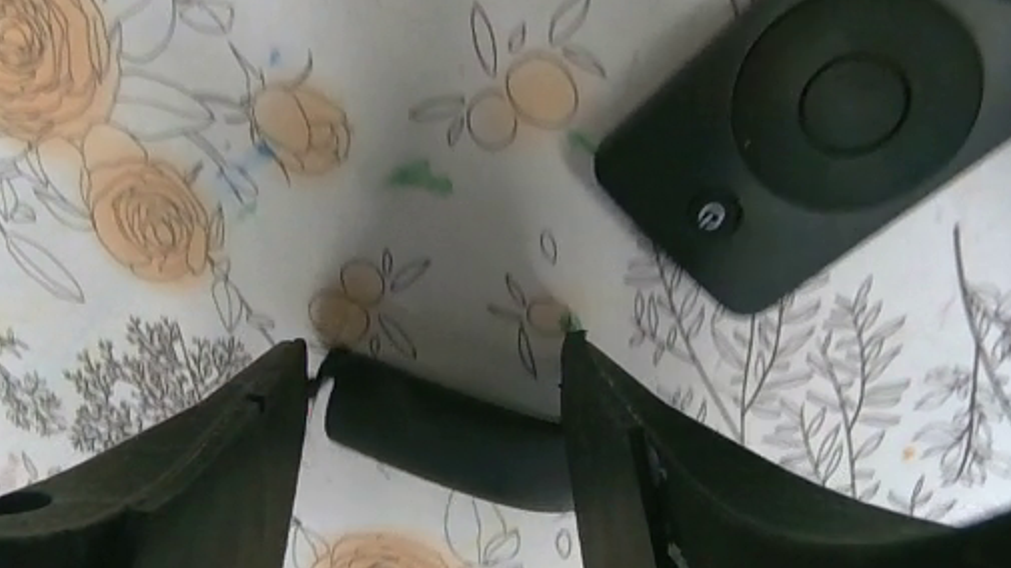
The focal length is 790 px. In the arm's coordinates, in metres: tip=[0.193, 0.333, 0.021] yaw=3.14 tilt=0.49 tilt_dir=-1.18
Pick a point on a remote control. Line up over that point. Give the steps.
Remote control: pixel (923, 37)
Spot straight below the gripper: (441, 339)
Error right in the picture ≈ 0.070 m
Error up in the picture ≈ 0.062 m
Picture right, in the arm's axes = (cos(yaw), sin(yaw)) = (cos(3.14), sin(3.14)) = (-1.000, 0.002)
Picture up, in the arm's axes = (-sin(yaw), cos(yaw)) = (-0.002, -1.000)
Move = error right × picture right + error up × picture up = 0.070 × (-1.000, 0.002) + 0.062 × (-0.002, -1.000) = (-0.070, -0.062) m
Target = tip + move = (0.193, 0.333) + (-0.070, -0.062) = (0.123, 0.271) m
Distance to move = √((-0.070)² + (-0.062)²) = 0.094 m
Already lined up (within 0.02 m)? 0.094 ≥ 0.02, so no
